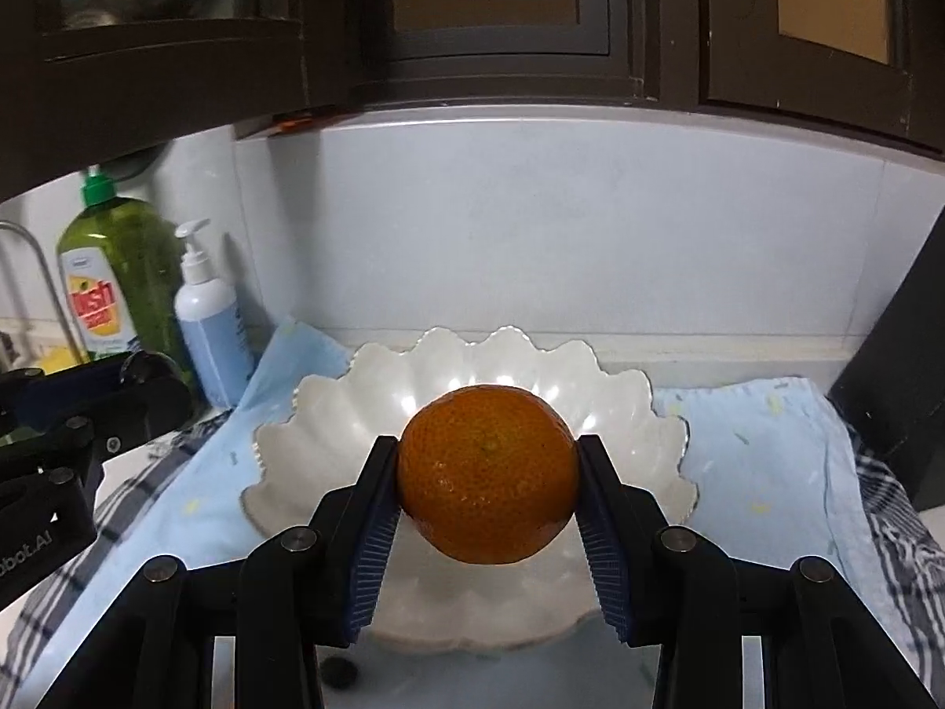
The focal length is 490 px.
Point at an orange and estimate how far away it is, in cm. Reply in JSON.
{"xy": [487, 458], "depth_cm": 9.8}
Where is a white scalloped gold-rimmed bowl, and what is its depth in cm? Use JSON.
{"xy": [439, 603], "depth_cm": 24.7}
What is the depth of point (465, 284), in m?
0.41
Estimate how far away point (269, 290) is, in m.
0.43
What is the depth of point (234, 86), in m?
0.26
